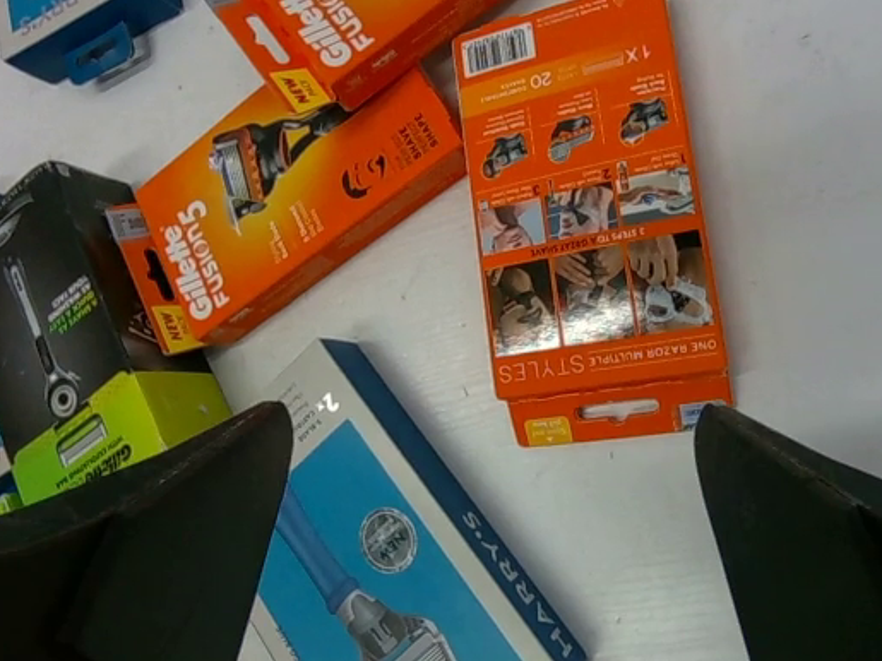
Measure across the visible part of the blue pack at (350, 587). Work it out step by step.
True size ≈ 11.9 cm
Edge pixels: (267, 649), (470, 499)
Size in pixels = sqrt((470 - 267)^2 + (649 - 499)^2) = 252 px
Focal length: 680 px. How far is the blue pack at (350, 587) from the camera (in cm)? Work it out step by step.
Distance from the camera = focal length * true size / size in pixels = 680 * 11.9 / 252 = 32.1 cm
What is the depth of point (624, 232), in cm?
29.5
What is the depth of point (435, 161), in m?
0.33
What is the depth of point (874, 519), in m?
0.08
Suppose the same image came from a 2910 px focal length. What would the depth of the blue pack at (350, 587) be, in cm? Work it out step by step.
Distance from the camera = focal length * true size / size in pixels = 2910 * 11.9 / 252 = 137.4 cm
